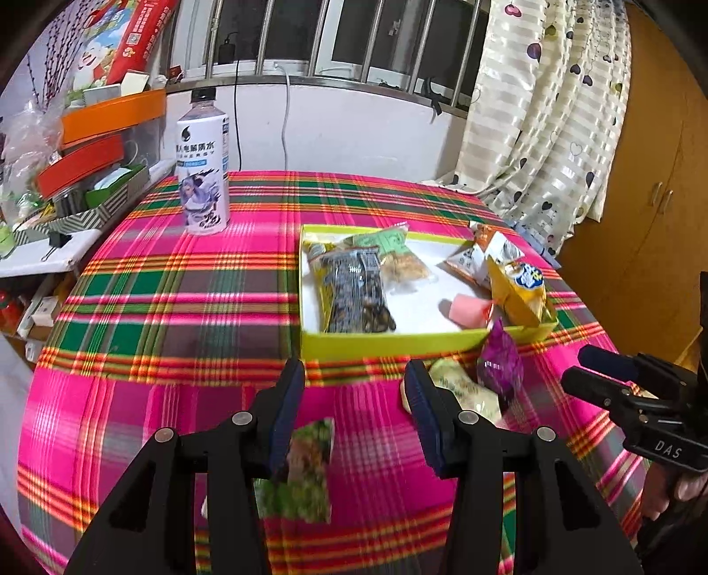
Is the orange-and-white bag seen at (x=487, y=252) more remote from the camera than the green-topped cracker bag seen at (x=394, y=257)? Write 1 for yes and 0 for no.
1
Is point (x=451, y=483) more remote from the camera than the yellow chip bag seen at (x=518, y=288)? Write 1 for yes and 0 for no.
0
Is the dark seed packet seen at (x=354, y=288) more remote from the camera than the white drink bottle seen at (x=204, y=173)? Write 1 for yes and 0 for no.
0
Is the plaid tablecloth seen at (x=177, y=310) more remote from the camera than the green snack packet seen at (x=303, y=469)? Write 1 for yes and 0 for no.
1
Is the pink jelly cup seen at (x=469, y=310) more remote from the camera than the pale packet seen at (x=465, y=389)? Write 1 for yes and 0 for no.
1
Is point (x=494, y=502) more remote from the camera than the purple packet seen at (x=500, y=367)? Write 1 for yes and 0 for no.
0
